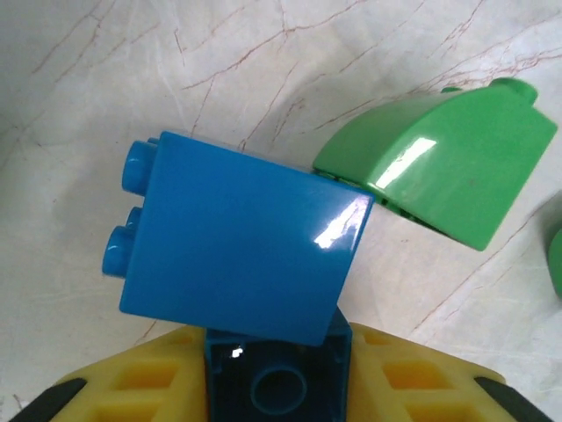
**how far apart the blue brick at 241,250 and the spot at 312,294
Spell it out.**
sixteen millimetres

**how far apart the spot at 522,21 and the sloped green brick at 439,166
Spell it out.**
sixty-four millimetres

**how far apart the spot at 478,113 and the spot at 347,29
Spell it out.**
forty millimetres

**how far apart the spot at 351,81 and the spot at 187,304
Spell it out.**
sixty-seven millimetres

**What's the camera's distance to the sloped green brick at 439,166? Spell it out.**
sixty-three millimetres

